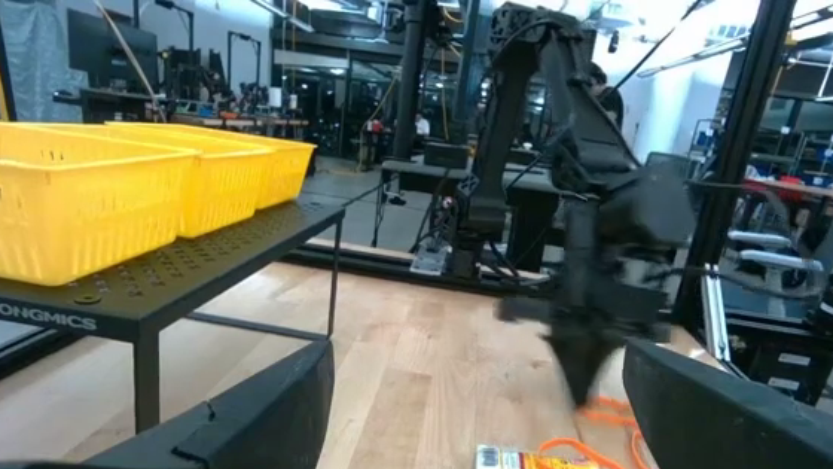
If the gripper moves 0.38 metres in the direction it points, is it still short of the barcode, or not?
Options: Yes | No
No

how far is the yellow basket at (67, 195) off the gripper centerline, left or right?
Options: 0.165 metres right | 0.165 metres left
0.165 metres left

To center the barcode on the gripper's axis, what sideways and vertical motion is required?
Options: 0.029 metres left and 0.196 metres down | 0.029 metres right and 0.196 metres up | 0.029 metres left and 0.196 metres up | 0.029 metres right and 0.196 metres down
0.029 metres right and 0.196 metres down

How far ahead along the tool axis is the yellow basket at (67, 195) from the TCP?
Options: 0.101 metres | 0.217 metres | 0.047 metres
0.101 metres

